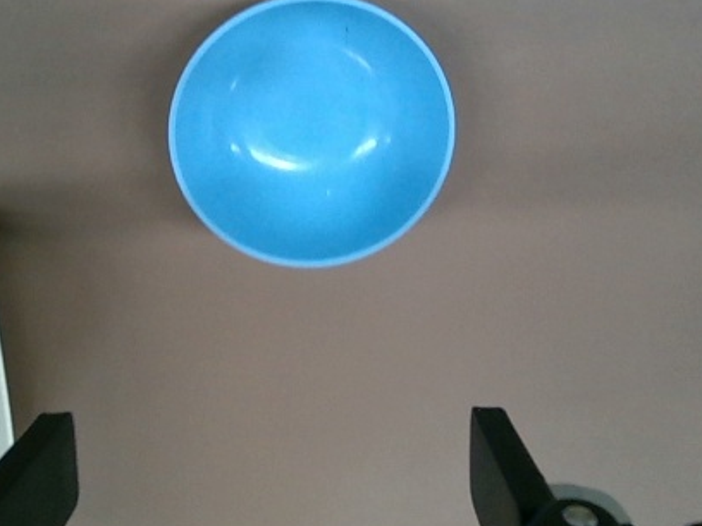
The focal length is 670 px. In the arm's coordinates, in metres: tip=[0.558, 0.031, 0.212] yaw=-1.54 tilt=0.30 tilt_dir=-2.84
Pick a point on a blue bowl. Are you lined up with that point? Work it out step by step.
Blue bowl: pixel (310, 124)
Spot straight below the gripper: (264, 147)
Error right in the picture ~ 0.024 m
Error up in the picture ~ 0.011 m
Picture right, in the arm's axes = (cos(yaw), sin(yaw)) = (cos(-1.54), sin(-1.54)) = (0.031, -1.000)
Picture up, in the arm's axes = (-sin(yaw), cos(yaw)) = (1.000, 0.031)
Move = error right * picture right + error up * picture up = 0.024 * (0.031, -1.000) + 0.011 * (1.000, 0.031) = (0.012, -0.024) m
New position = tip + move = (0.558, 0.031) + (0.012, -0.024) = (0.570, 0.007) m
Distance to move = sqrt(0.012**2 + (-0.024)**2) = 0.027 m
Lined up (within 0.02 m)? 0.027 >= 0.02, so no
